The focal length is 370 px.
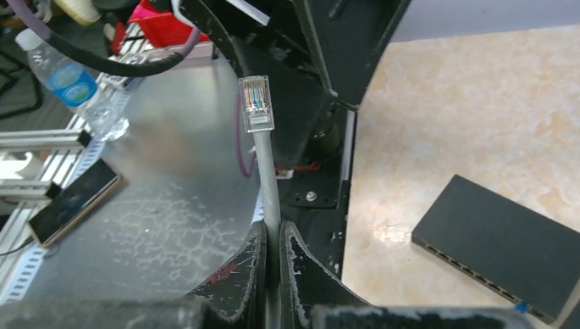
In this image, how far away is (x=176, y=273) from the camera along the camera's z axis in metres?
0.50

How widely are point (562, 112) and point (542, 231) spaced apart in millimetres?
203

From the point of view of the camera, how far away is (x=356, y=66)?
136 mm

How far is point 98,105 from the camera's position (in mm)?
650

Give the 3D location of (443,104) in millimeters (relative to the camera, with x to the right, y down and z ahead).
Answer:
(232, -90, 560)

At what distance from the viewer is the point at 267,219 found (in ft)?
0.46

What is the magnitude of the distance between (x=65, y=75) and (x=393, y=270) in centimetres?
57.3

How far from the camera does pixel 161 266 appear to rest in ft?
1.67

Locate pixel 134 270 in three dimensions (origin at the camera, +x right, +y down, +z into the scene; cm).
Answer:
(-22.4, 15.1, 51.6)

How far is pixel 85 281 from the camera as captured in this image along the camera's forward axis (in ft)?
1.72

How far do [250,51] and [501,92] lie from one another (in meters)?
0.48

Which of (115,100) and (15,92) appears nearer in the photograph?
(115,100)

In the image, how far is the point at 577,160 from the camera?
457 mm

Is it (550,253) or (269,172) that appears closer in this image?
(269,172)

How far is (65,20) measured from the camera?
2729mm

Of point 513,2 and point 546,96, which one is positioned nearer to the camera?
point 546,96

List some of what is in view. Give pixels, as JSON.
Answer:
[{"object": "water bottle", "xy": [73, 82]}, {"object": "clear plastic network plug", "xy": [256, 103]}, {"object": "thin grey cable", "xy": [268, 181]}]

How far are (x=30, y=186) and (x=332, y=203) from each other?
545mm
